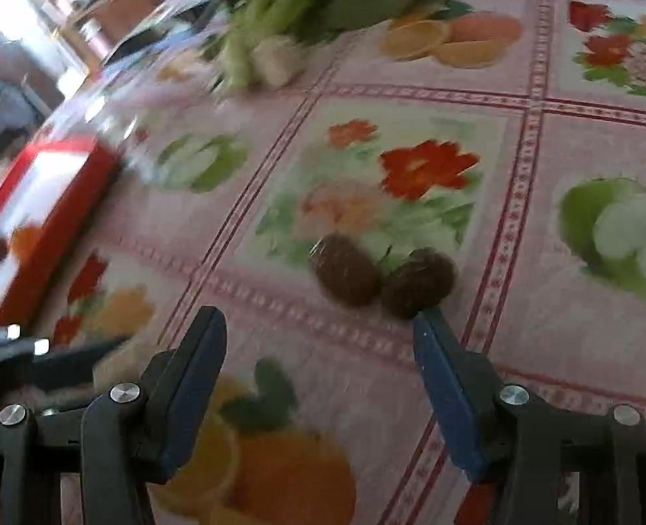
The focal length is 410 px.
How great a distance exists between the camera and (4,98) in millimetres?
2747

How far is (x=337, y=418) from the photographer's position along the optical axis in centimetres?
12.7

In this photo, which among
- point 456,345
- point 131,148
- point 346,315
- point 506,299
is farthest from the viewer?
point 131,148

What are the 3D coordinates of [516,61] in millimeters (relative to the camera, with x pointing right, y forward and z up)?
(100, 170, 99)

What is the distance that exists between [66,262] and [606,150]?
1.036 ft

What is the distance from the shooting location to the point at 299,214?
0.176 meters

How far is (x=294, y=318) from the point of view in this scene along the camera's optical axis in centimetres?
15.2

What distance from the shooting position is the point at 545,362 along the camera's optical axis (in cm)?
10.8

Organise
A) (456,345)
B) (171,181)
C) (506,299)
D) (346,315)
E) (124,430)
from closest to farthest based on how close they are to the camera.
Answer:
(124,430) < (456,345) < (506,299) < (346,315) < (171,181)

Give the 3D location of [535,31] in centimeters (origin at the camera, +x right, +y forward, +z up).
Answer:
(12.1, 17.5, 12.4)

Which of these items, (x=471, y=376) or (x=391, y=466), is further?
(x=391, y=466)

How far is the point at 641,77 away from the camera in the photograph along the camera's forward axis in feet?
0.436

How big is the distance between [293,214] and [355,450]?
0.103m

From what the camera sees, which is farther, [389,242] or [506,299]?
[389,242]

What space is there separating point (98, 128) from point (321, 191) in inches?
11.48

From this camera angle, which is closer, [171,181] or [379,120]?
[379,120]

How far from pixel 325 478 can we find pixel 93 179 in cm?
23.7

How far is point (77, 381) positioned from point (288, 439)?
0.310ft

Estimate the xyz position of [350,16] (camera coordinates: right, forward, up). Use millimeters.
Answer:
(20, 241, 168)

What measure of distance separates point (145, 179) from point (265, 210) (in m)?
0.114

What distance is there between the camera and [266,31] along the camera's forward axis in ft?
0.743

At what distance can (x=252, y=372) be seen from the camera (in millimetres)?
148

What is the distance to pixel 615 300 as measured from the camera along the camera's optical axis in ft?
0.346
